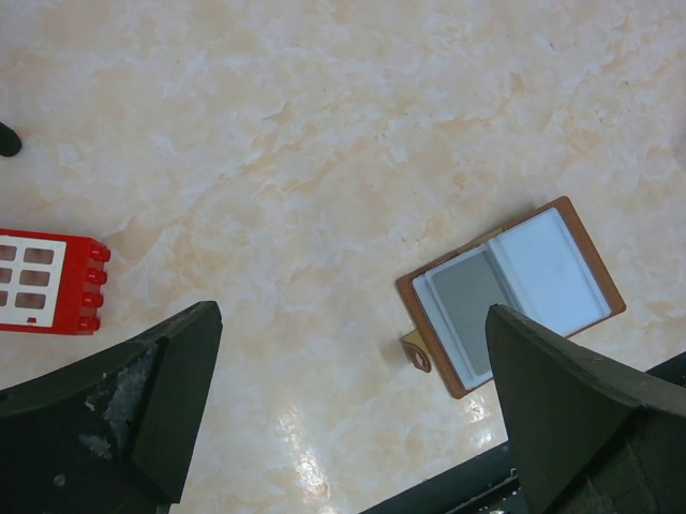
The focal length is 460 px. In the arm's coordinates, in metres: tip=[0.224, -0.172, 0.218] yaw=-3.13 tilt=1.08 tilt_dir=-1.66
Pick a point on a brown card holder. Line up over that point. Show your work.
Brown card holder: pixel (422, 347)
Spot straight below the gripper: (298, 338)
Offset right in the picture ≈ 0.096 m
Offset up in the picture ≈ -0.007 m
Picture right, in the arm's axes = (cos(yaw), sin(yaw)) = (cos(-3.13), sin(-3.13)) = (-1.000, -0.012)
Picture up, in the arm's axes = (-sin(yaw), cos(yaw)) = (0.012, -1.000)
Move = offset right × picture right + offset up × picture up = 0.096 × (-1.000, -0.012) + (-0.007) × (0.012, -1.000) = (-0.096, 0.006) m
New position = tip + move = (0.224, -0.172) + (-0.096, 0.006) = (0.128, -0.166) m
Distance to move = √((-0.096)² + 0.006²) = 0.096 m
Already lined up (within 0.02 m)? 0.096 ≥ 0.02, so no
